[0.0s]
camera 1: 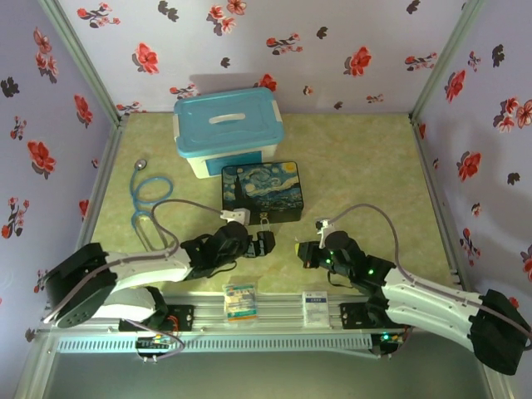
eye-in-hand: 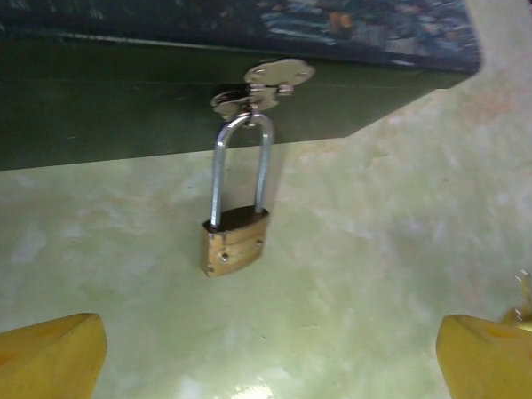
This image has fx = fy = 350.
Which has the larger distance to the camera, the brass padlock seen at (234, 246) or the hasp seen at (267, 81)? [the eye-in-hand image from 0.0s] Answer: brass padlock
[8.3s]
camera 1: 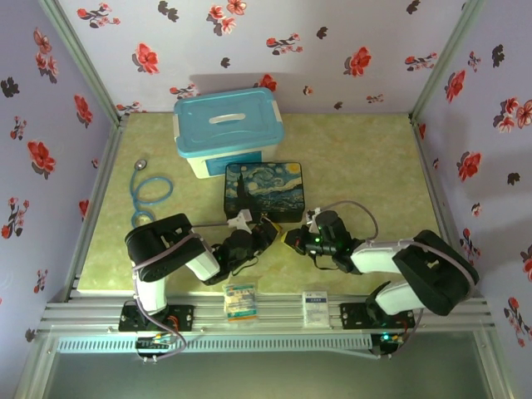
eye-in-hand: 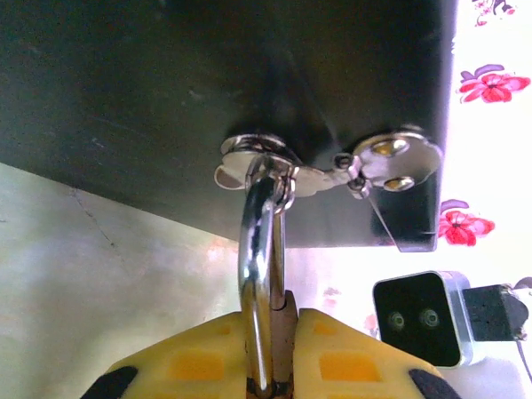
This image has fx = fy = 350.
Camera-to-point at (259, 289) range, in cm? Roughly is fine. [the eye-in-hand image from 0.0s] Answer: 17
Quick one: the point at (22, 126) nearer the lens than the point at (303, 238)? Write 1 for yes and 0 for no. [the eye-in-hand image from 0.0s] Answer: 1
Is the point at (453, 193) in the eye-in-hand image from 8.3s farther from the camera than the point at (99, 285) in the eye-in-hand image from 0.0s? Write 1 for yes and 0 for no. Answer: 1
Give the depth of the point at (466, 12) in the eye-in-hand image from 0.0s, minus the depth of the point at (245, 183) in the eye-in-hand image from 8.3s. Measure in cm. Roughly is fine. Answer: 10
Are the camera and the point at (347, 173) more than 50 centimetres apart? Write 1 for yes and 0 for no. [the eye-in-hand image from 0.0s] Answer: 0
